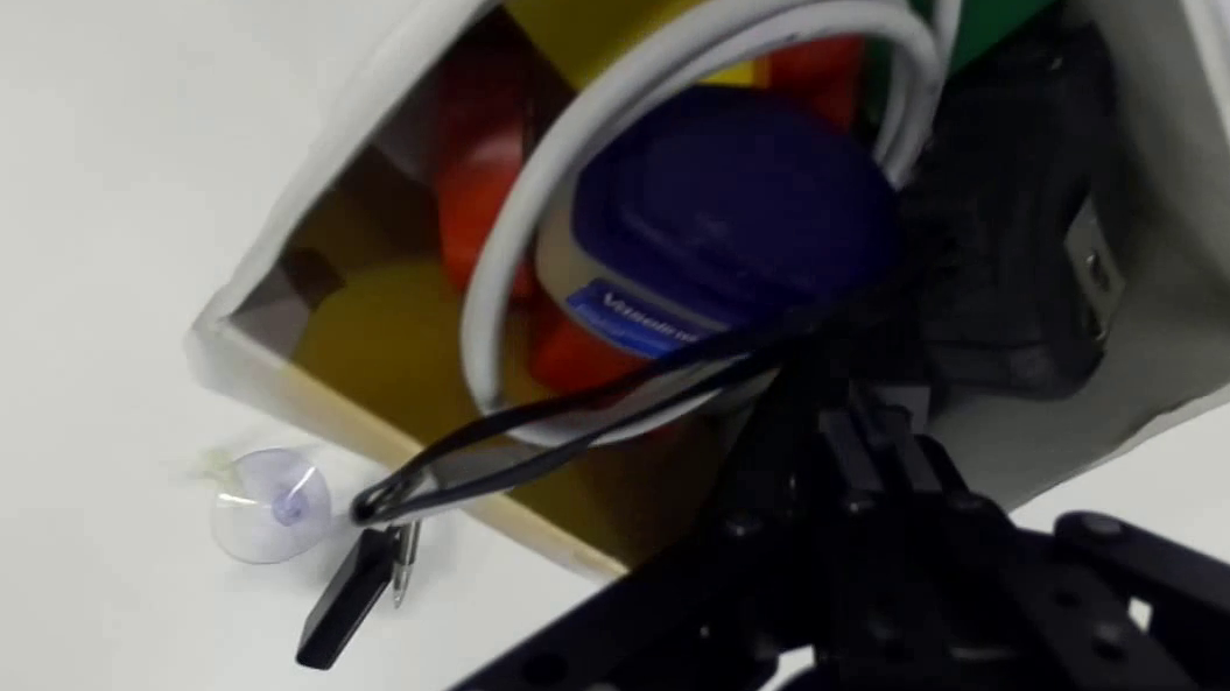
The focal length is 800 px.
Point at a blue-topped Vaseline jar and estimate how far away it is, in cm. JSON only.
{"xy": [705, 233], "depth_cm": 14.6}
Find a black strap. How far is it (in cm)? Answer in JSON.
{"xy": [496, 423], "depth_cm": 15.9}
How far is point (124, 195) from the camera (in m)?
0.237
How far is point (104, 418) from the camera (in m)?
0.290
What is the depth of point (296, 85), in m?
0.222
